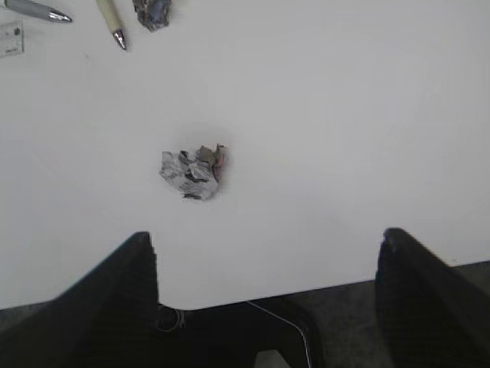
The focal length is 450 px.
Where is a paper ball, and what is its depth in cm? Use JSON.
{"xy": [192, 172], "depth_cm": 33.6}
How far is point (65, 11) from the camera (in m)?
0.394
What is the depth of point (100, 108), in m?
0.378
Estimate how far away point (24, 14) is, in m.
0.393
